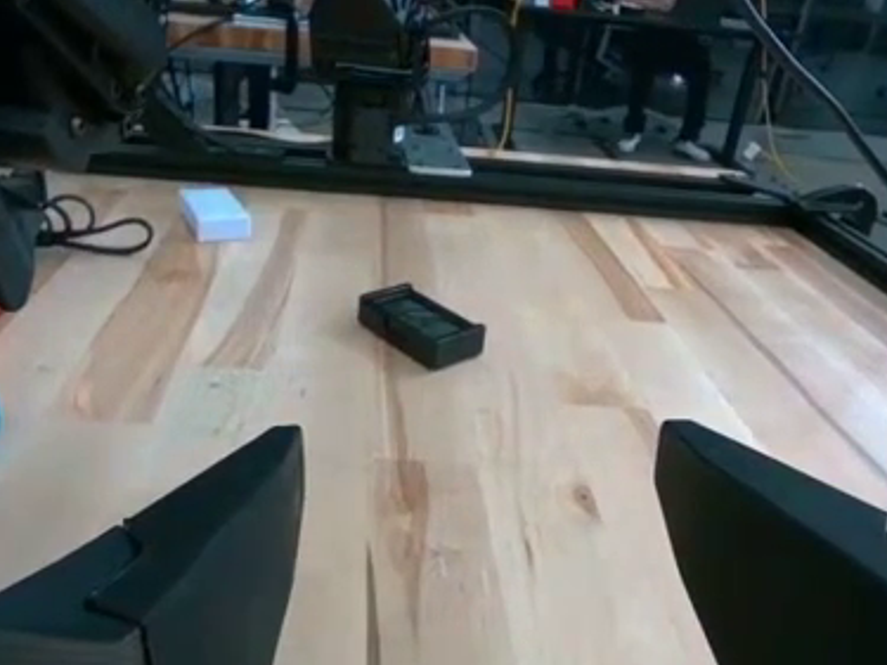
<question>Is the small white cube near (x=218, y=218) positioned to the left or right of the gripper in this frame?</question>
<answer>left</answer>
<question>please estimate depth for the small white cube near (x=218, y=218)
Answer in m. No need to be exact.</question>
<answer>Its depth is about 0.49m.</answer>
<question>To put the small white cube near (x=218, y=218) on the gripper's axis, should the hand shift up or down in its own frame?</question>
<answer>Go down.</answer>
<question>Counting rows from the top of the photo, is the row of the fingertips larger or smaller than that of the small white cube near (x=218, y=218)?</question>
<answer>The row number is larger for the fingertips.</answer>
